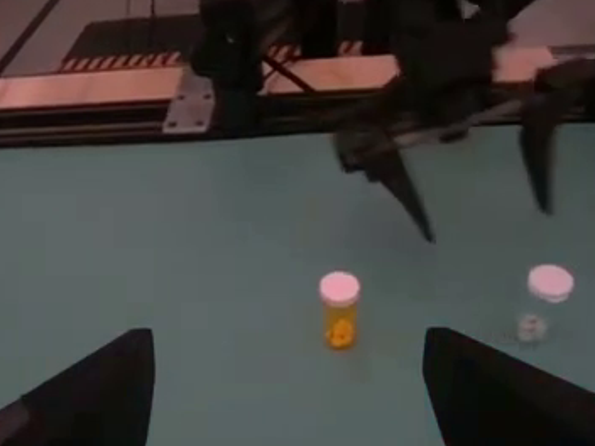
> Which word wrongly describes where the white cap @ 548,277 is relative to the orange white-capped medicine bottle @ 338,288, right or left?
Left.
> A curtain drawn across the picture starting from the left side would cover which first, the orange white-capped medicine bottle @ 338,288 or the white cap @ 548,277?
The orange white-capped medicine bottle.
